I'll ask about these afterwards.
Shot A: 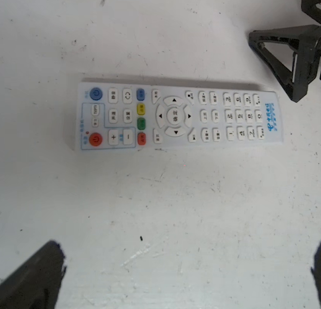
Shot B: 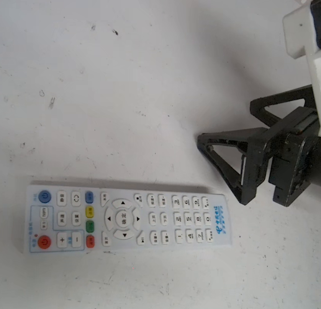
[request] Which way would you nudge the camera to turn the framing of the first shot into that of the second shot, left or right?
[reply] Right
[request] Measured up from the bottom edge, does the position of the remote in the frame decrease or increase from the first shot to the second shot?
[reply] Decrease
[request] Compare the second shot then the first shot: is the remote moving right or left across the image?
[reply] Right
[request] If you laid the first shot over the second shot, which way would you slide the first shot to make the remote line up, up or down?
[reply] Down
